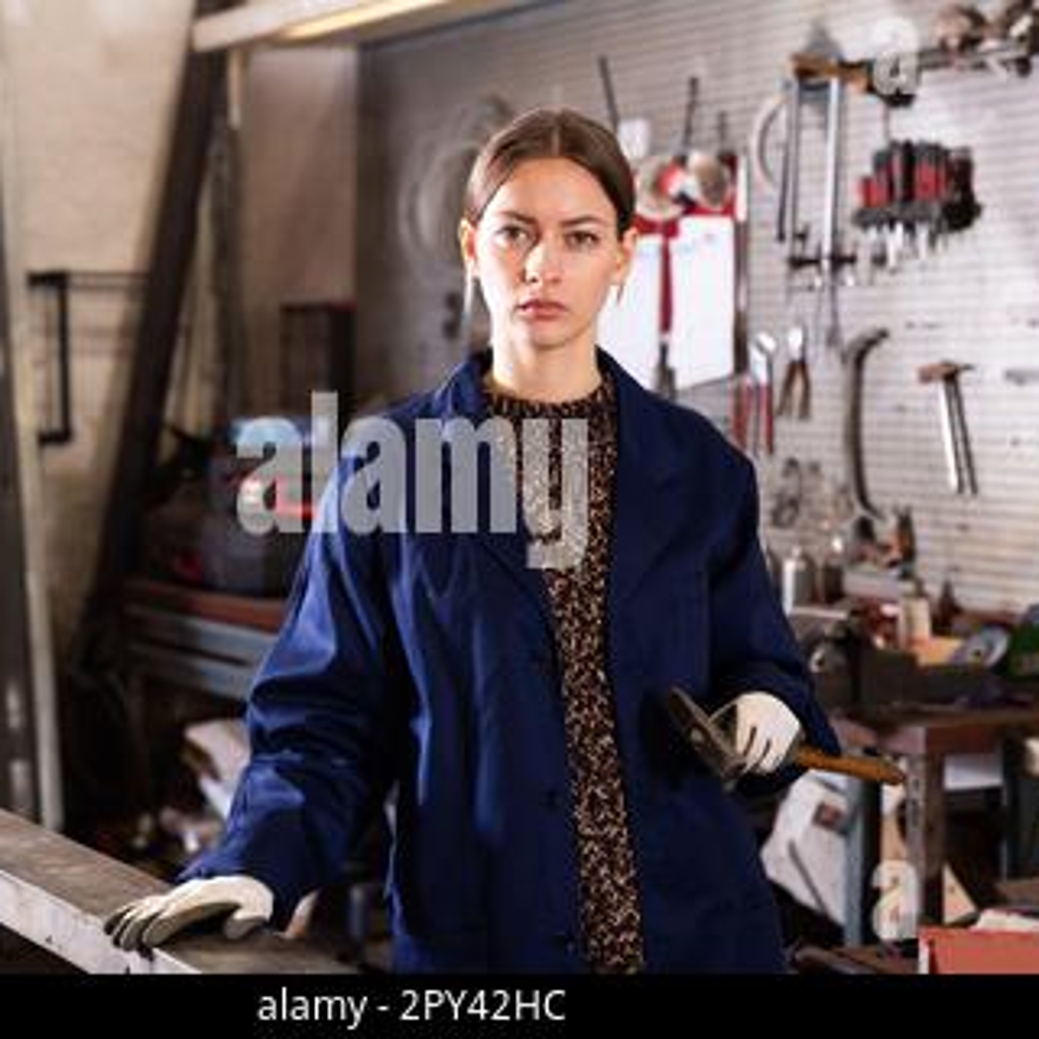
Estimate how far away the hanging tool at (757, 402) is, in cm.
468.0
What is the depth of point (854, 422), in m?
4.41
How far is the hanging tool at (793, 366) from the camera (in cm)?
457.0
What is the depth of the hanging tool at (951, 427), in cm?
420.3
